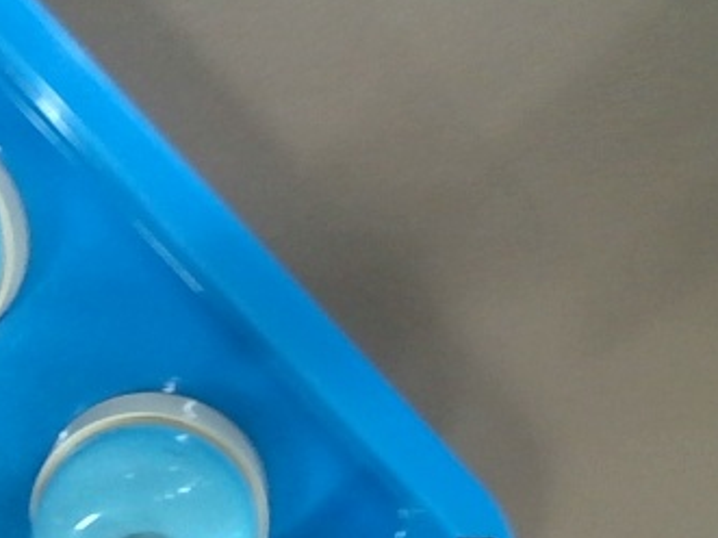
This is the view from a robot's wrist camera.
> Can you tell how far the spot at 404,306 is from the camera? (Unit: centimetres)
23.2cm
> From the camera, how far is the spot at 248,85? (Unit: centimetres)
21.4cm
> Say the depth of the spot at 356,508. (Unit: centimetres)
24.4cm
